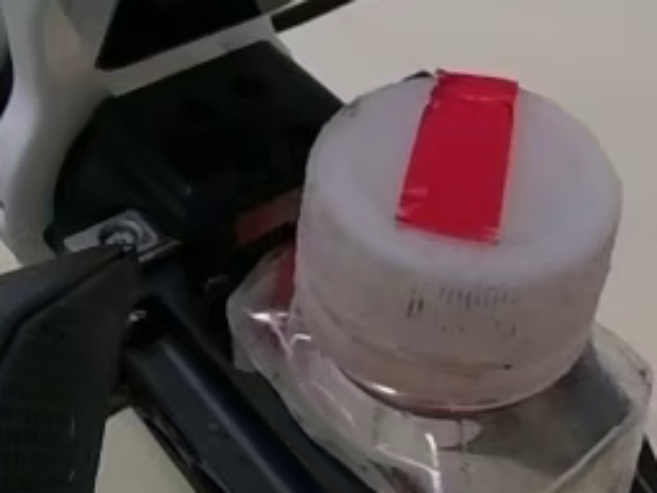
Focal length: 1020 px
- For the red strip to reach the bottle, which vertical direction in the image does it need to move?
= down
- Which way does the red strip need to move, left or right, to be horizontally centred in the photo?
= left
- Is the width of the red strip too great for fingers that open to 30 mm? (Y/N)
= N
